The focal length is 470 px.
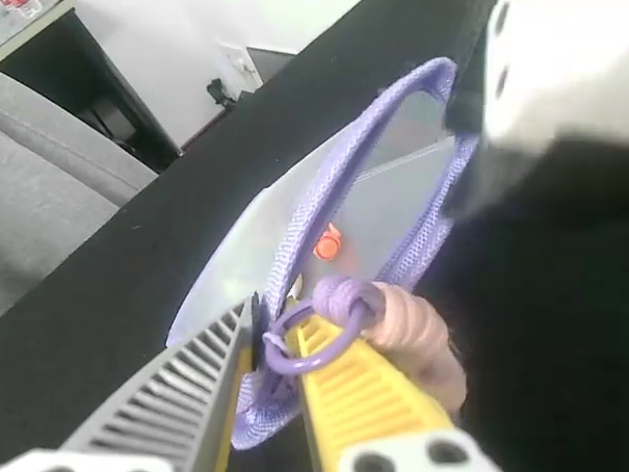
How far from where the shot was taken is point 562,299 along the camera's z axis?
0.242m

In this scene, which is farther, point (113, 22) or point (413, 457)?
point (113, 22)

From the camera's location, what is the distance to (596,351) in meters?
0.220

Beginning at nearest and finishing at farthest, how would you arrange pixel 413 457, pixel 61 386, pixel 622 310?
1. pixel 413 457
2. pixel 622 310
3. pixel 61 386

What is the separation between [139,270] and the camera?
396 millimetres

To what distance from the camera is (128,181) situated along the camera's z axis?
2.021 ft

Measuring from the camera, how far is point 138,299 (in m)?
0.375

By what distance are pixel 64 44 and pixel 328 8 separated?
0.844 metres

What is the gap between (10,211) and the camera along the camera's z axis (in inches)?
20.23

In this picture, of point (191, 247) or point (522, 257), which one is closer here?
point (522, 257)

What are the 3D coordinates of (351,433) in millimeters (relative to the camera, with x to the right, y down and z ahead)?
(6, 32, 79)

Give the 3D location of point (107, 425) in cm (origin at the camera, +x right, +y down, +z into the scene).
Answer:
(-3.6, 3.3, 8.2)

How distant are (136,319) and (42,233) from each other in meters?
0.256

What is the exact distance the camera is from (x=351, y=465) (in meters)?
0.069

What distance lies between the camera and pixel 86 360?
0.357m

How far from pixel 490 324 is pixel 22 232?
0.502 m

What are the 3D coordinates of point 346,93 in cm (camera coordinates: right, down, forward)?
(2.9, -13.0, 43.0)

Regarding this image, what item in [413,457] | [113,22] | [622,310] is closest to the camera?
[413,457]

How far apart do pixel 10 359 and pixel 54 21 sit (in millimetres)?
1195

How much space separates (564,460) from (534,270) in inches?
3.79

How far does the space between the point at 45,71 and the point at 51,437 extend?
130.1 centimetres

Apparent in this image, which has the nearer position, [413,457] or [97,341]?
[413,457]

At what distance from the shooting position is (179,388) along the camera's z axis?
0.300 feet
